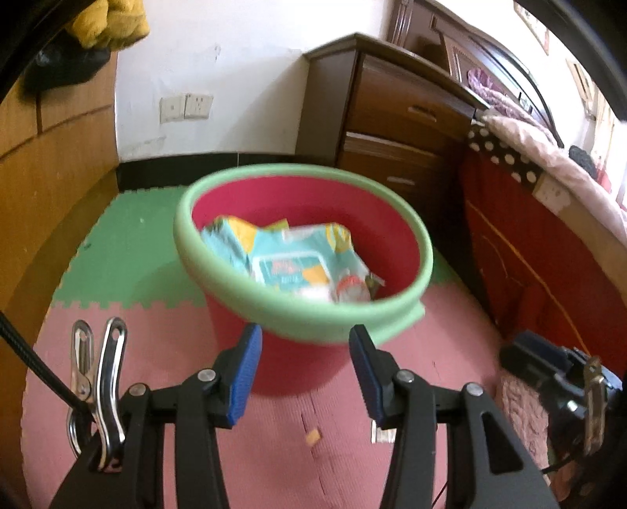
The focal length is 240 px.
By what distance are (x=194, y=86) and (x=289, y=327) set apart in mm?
826

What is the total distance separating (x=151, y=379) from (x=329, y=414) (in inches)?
11.10

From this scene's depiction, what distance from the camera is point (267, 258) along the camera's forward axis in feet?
0.917

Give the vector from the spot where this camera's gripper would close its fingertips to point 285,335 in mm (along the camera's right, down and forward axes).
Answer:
(-11, 6, 12)

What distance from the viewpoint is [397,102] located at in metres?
0.415

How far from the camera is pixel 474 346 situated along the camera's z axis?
0.441m

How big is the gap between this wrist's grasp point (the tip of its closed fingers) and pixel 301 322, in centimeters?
0.6

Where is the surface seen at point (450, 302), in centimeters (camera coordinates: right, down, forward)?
(38.9, 9.1, 54.2)

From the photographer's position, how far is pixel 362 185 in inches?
11.73

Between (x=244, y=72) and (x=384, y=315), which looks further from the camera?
(x=244, y=72)

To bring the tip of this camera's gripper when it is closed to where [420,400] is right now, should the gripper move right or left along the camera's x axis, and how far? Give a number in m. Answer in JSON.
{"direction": "right", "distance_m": 0.038}

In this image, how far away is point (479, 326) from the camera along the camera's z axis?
1.611ft

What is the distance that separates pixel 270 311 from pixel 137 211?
0.731 metres

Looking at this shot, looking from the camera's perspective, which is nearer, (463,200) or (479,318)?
(479,318)

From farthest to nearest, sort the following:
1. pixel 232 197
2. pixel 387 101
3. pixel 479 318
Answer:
pixel 479 318, pixel 387 101, pixel 232 197

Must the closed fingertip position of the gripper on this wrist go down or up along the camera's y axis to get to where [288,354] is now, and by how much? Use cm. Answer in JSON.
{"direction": "down", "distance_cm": 4.0}

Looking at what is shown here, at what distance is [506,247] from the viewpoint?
0.441 metres

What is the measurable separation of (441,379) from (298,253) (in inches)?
14.49

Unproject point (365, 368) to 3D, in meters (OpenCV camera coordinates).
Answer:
(0.025, 0.040, 0.088)

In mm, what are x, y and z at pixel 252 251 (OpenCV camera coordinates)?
(-60, -20, 278)

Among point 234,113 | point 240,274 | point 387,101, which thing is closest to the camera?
point 240,274

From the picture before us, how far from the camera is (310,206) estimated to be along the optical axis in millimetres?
338

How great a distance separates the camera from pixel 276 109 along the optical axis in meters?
0.687

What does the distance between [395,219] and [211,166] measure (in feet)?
2.411

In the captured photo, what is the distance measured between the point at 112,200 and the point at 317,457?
966 mm

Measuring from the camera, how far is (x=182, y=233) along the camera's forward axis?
0.494ft
